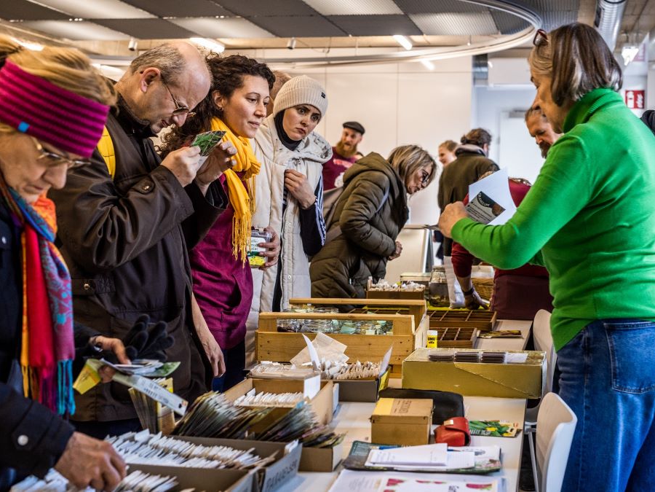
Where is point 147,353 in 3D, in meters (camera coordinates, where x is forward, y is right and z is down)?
(1.64, -0.35, 0.21)

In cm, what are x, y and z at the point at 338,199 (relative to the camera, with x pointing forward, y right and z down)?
(466, 6, -26)

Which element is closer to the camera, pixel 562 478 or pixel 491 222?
pixel 562 478

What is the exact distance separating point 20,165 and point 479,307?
3.25 meters

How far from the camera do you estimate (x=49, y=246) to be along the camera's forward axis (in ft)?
4.72

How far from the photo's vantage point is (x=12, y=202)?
1.37 metres

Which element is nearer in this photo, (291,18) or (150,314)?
(150,314)

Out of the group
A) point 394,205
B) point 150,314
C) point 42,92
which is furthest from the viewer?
point 394,205

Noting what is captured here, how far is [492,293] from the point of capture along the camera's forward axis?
428 centimetres

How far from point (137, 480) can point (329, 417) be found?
0.76m

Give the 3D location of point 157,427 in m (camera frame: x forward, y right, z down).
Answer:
(1.77, -0.35, 0.38)

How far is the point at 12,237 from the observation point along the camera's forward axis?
1.38 meters

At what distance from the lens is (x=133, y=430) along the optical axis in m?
2.13

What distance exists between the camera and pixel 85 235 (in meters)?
1.97

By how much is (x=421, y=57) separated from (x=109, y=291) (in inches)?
383

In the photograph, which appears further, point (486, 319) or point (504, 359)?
point (486, 319)

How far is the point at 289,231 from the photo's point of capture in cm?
331

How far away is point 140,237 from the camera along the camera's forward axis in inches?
79.5

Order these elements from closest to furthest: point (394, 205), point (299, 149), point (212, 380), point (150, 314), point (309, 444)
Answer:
point (309, 444) < point (150, 314) < point (212, 380) < point (299, 149) < point (394, 205)

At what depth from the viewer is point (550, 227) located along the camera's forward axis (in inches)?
72.6

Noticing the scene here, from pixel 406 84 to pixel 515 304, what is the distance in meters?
8.21

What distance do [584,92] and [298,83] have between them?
171 cm

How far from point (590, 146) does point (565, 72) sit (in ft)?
0.76
